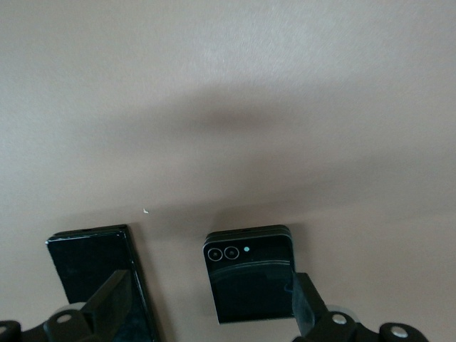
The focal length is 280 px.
[INFO] required jaw opening for the black phone at pixel x=251, y=260: 69 mm
[INFO] distance camera to the black phone at pixel x=251, y=260: 219 mm
